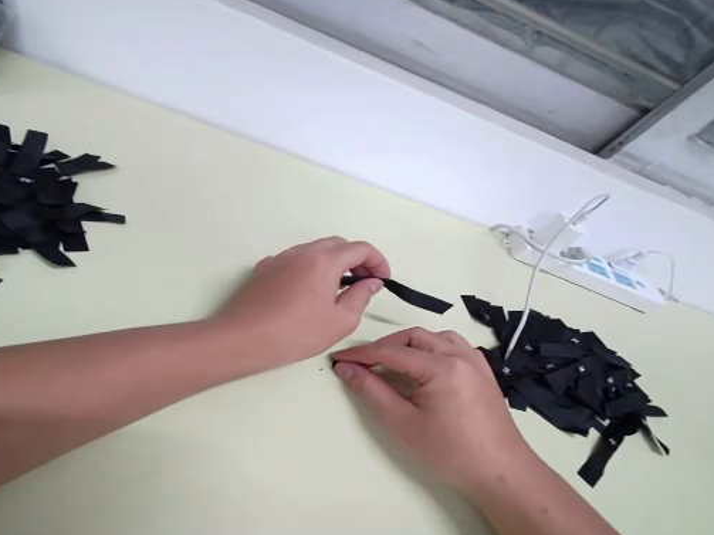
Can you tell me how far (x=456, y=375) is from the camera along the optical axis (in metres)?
0.26

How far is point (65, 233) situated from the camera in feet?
0.98

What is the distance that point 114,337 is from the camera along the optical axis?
19.3cm

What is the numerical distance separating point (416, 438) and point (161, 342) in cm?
15.7

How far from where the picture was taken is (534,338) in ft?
1.35

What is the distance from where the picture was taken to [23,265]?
0.27m

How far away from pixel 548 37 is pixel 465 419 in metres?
0.73

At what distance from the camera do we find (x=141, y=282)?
0.971 ft

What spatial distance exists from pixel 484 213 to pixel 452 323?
0.25 metres

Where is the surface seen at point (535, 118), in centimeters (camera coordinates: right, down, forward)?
(23.0, -25.7, 62.6)

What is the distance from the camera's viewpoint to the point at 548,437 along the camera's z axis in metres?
0.35

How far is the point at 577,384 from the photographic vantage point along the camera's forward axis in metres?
0.38

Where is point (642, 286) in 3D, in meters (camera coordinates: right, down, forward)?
(0.376, 0.034, 0.634)

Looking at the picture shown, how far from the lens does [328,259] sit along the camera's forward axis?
0.27 metres

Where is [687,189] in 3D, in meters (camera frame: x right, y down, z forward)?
(0.438, -0.137, 0.649)
